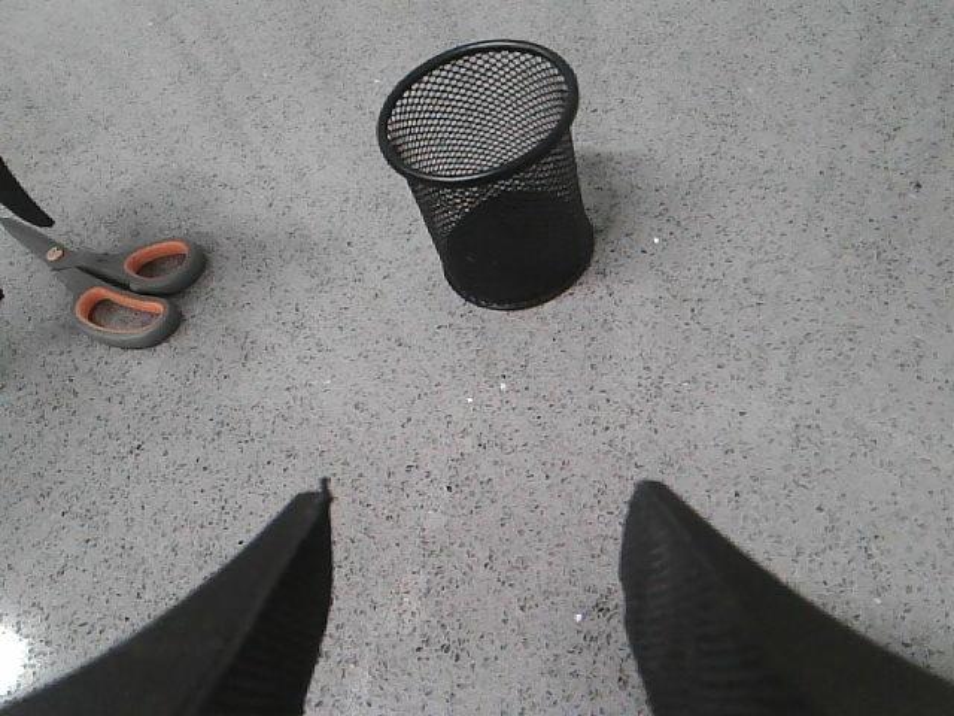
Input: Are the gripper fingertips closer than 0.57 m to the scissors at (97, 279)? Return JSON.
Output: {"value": true}
